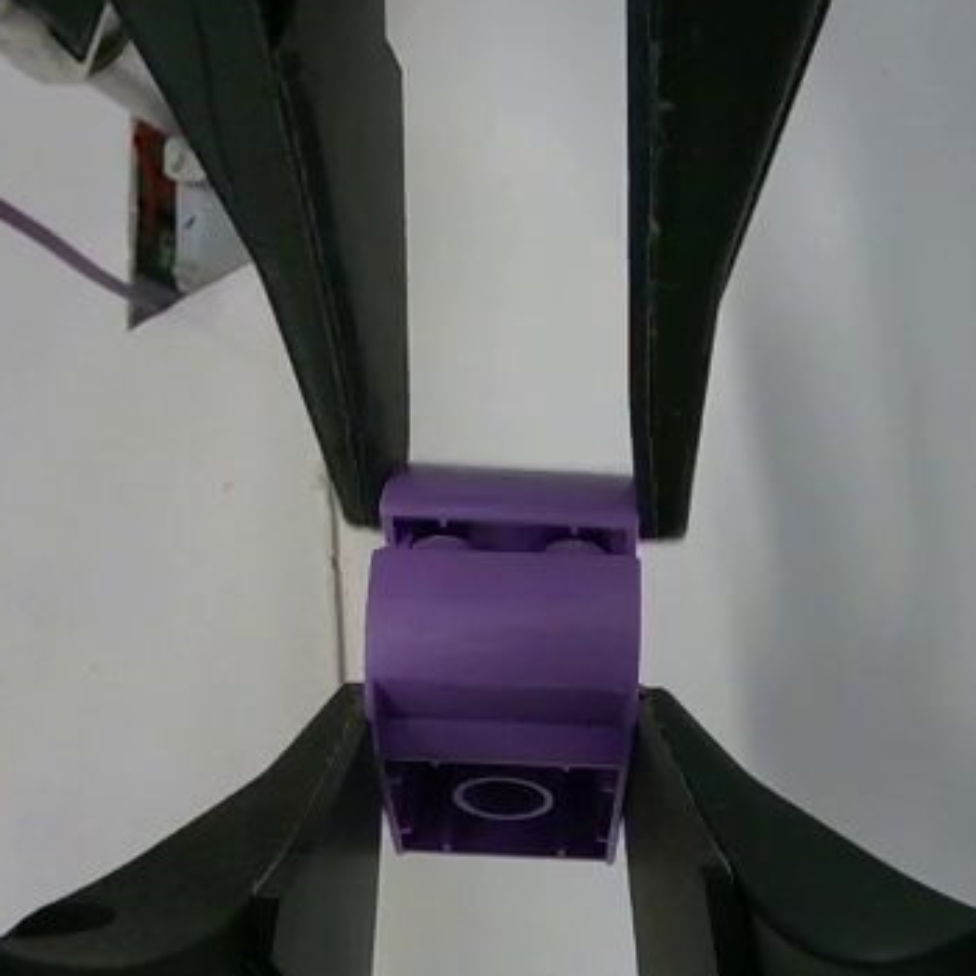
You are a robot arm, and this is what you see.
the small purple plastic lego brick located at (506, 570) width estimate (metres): 0.03
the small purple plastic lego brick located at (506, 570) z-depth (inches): 5
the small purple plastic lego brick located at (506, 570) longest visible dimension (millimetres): 52
